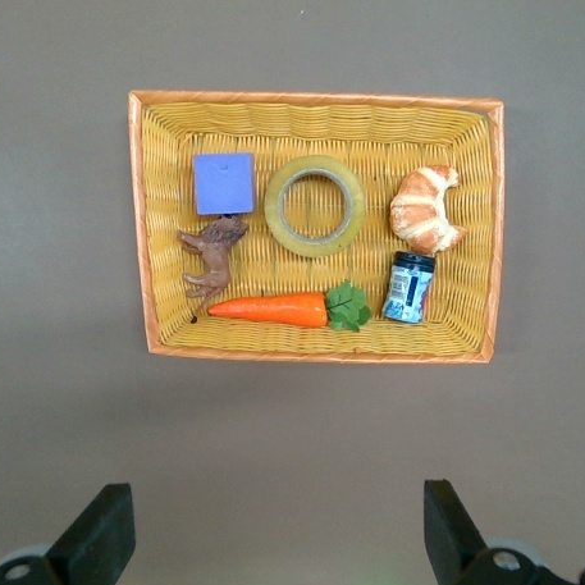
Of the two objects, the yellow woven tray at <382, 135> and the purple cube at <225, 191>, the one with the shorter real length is the purple cube.
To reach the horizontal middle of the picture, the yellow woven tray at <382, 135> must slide left.
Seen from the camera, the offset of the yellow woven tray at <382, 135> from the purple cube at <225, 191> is 170 mm to the right, 73 mm up and 37 mm forward.
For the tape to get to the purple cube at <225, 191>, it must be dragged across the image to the left.
